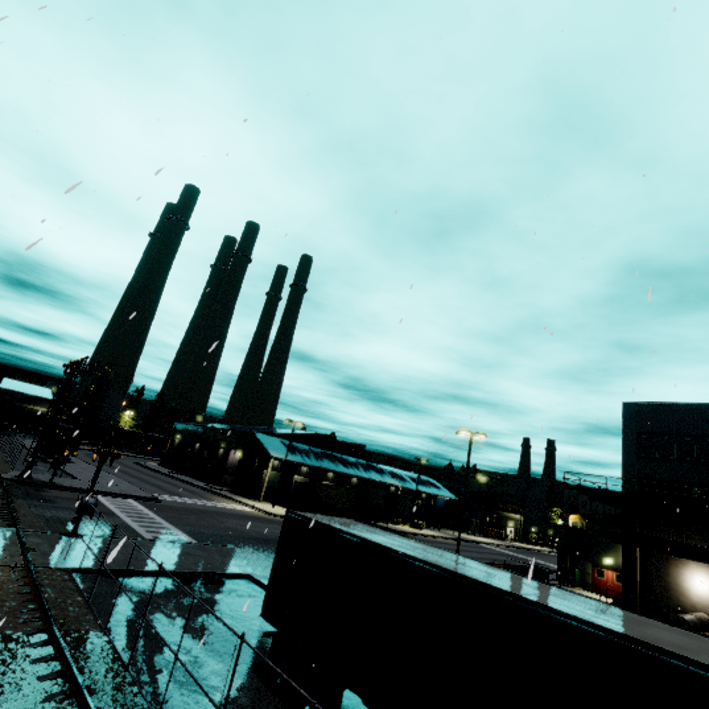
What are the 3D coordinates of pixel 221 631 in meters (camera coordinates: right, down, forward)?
(-4.19, 8.76, 14.03)

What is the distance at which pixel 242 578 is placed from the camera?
63.8 ft

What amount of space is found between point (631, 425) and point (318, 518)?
29.9 metres

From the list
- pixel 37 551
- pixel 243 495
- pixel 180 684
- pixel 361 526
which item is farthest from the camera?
pixel 243 495

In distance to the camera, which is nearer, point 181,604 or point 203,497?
point 181,604

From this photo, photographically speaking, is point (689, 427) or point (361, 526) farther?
point (689, 427)

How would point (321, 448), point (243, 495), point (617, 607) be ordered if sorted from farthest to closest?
1. point (321, 448)
2. point (243, 495)
3. point (617, 607)

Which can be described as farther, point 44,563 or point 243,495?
point 243,495

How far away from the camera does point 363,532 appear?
11808 mm

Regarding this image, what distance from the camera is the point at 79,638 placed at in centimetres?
1067

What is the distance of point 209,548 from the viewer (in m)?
22.8

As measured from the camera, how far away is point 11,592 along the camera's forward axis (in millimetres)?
12446

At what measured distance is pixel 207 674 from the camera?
11306 mm

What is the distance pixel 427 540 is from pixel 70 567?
1775 inches

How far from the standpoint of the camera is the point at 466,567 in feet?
31.3

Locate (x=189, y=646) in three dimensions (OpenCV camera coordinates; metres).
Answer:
(-4.64, 8.24, 12.59)

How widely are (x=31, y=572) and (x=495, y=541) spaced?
238ft

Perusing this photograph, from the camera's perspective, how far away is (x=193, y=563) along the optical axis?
762 inches

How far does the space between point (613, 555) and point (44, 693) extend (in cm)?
4266

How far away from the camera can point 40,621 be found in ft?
36.2

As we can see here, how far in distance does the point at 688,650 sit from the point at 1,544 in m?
20.5

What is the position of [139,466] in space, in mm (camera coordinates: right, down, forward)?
(-34383, 18006, 69940)

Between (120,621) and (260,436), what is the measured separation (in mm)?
45582
